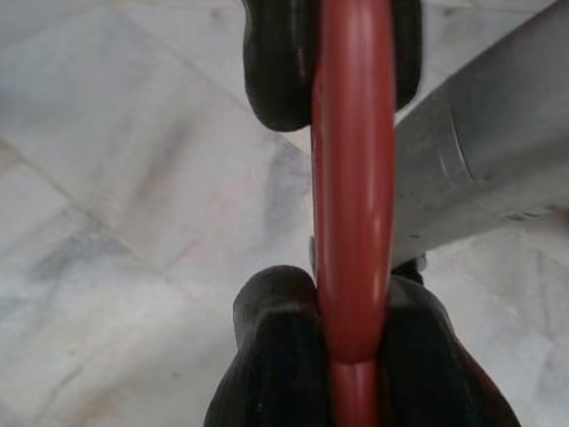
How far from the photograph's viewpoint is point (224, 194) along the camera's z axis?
843 mm

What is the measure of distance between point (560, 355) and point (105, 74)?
894mm

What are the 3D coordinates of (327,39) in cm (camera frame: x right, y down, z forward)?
(0.5, -2.2, 6.5)

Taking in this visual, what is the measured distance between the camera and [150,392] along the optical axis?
725 millimetres

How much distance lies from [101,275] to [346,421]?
778 mm

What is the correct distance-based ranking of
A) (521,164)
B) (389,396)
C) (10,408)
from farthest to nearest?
(10,408), (521,164), (389,396)

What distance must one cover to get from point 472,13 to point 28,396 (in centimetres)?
101.7

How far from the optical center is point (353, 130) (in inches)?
2.55

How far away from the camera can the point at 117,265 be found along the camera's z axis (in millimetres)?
791

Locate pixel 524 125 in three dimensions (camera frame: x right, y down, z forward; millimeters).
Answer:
(110, -40, 234)

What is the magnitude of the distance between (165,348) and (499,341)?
0.52 meters

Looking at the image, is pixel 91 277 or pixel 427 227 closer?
pixel 427 227

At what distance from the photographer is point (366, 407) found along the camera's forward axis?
2.60 inches

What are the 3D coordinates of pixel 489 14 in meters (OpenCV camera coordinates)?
(0.396, -0.384, 0.997)

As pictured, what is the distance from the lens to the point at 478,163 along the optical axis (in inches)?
10.15

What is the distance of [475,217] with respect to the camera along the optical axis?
291 millimetres

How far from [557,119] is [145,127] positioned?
0.75m

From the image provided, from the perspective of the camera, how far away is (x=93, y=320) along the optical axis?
0.76 meters

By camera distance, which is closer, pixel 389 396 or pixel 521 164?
pixel 389 396

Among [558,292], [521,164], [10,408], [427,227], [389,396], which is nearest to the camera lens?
[389,396]

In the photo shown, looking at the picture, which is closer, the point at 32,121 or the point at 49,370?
the point at 49,370

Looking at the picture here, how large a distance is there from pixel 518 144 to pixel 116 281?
669 mm

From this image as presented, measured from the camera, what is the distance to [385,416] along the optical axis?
64 mm
